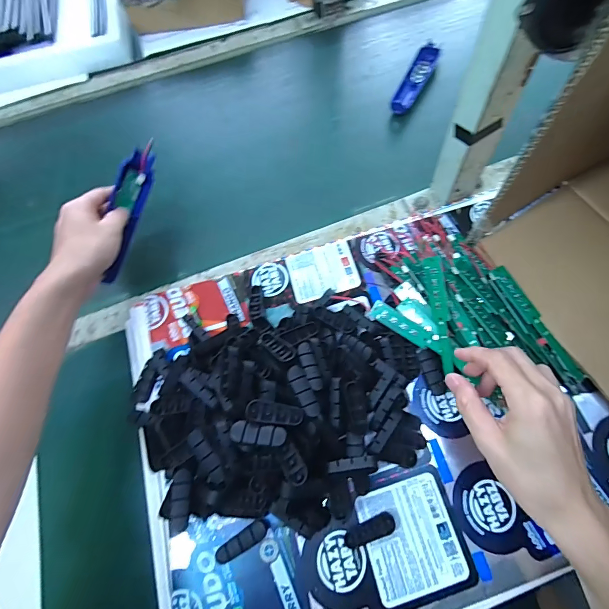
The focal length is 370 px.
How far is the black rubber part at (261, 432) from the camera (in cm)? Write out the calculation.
Edge pixels: (229, 430), (286, 440)
True span ≈ 4.9 cm
Span in the image = √((286 − 229)² + (440 − 430)²) = 58 px
Distance from the camera = focal length × true span / span in the image = 370 × 4.9 / 58 = 31.3 cm
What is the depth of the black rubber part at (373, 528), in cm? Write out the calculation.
Edge pixels: (345, 543), (394, 518)
True span ≈ 5.0 cm
Span in the image = √((394 − 345)² + (543 − 518)²) = 55 px
Distance from the camera = focal length × true span / span in the image = 370 × 5.0 / 55 = 33.6 cm
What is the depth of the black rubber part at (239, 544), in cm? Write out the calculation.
Edge pixels: (216, 562), (269, 522)
True span ≈ 6.0 cm
Span in the image = √((269 − 216)² + (562 − 522)²) = 66 px
Distance from the camera = focal length × true span / span in the image = 370 × 6.0 / 66 = 33.6 cm
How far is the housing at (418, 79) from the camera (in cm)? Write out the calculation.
Edge pixels: (436, 45), (396, 117)
True span ≈ 13.5 cm
Span in the image = √((436 − 396)² + (117 − 45)²) = 82 px
Distance from the camera = focal length × true span / span in the image = 370 × 13.5 / 82 = 60.9 cm
